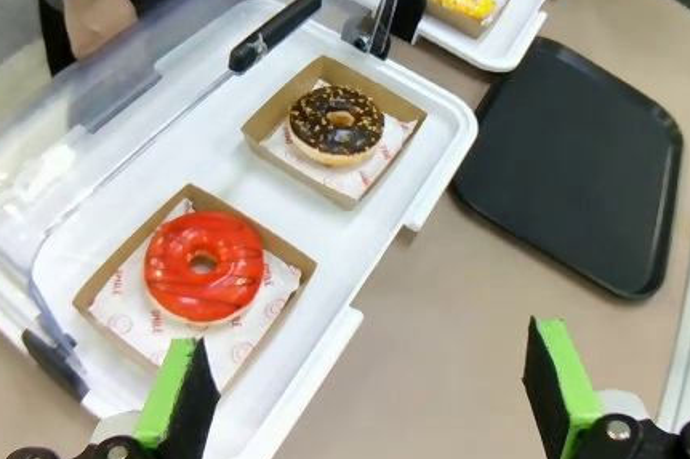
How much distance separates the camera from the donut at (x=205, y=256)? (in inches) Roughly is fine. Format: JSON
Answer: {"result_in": 17}
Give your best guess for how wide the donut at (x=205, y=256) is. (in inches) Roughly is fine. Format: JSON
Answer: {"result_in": 4}
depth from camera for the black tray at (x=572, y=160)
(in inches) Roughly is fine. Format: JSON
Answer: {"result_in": 25}
